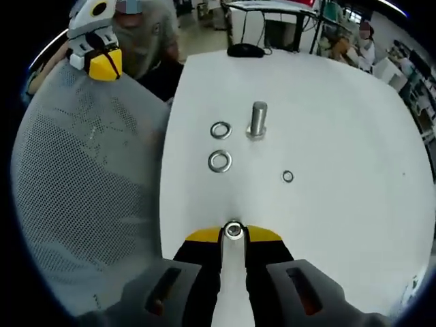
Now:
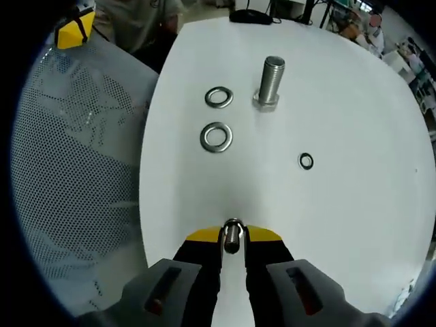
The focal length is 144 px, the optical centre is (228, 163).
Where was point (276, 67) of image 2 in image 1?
[261, 110]
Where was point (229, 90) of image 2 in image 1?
[229, 124]
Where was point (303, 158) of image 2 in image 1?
[285, 174]
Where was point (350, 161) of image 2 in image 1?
[328, 173]
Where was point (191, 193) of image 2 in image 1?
[202, 203]
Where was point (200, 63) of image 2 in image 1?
[204, 99]
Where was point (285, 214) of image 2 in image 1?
[273, 216]
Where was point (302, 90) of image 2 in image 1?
[286, 119]
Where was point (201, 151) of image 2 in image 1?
[209, 171]
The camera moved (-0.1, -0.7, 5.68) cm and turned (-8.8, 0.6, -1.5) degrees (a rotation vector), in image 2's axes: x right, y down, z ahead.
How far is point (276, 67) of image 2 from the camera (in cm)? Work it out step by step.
In image 1: (261, 110)
Lens distortion: too large to triangulate
Depth ≈ 10.2 cm
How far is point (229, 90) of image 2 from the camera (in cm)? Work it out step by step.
In image 1: (229, 124)
Lens distortion: too large to triangulate
Depth ≈ 17.5 cm
